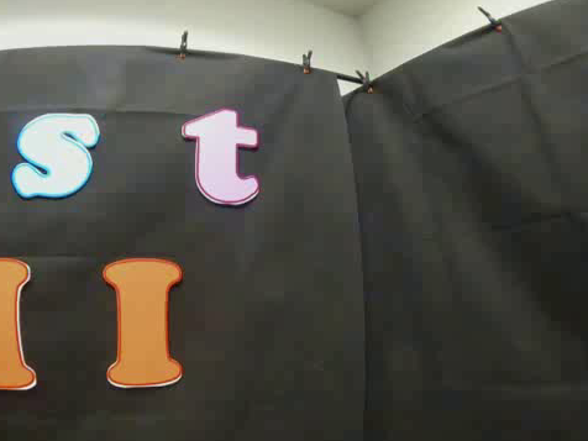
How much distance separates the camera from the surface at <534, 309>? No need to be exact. 65 cm
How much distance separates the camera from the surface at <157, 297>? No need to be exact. 78 cm
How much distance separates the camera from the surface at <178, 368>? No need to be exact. 76 cm
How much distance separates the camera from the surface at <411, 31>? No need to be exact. 182 cm
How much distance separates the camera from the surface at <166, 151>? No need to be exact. 87 cm
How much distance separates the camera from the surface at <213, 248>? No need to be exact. 87 cm
